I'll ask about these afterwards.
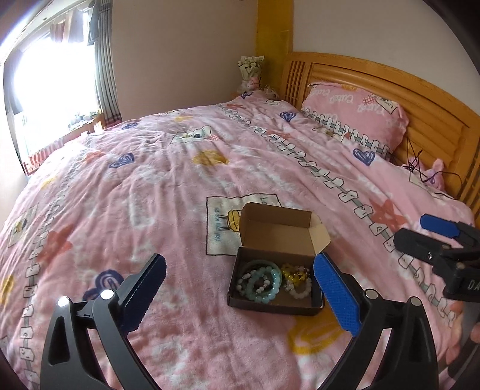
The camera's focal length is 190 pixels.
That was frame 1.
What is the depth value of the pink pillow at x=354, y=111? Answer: approx. 726mm
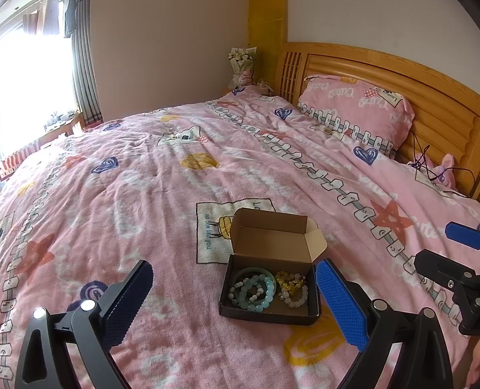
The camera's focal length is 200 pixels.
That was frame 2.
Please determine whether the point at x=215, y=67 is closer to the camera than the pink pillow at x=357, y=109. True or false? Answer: false
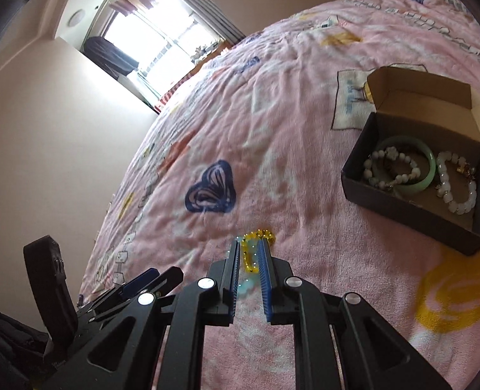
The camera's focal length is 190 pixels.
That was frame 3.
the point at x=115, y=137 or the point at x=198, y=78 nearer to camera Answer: the point at x=198, y=78
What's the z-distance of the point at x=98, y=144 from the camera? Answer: approx. 1471mm
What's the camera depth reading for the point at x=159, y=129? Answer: approx. 868mm
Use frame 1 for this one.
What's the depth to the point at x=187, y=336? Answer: approx. 233mm
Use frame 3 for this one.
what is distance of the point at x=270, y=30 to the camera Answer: approx. 827mm
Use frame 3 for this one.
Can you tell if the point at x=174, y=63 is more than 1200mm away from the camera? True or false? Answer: true
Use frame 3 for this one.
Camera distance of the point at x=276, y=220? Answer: approx. 234mm
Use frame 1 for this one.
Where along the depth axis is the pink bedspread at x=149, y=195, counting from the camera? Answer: approx. 466mm
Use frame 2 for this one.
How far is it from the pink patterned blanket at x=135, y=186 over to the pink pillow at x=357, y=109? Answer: approx. 981mm
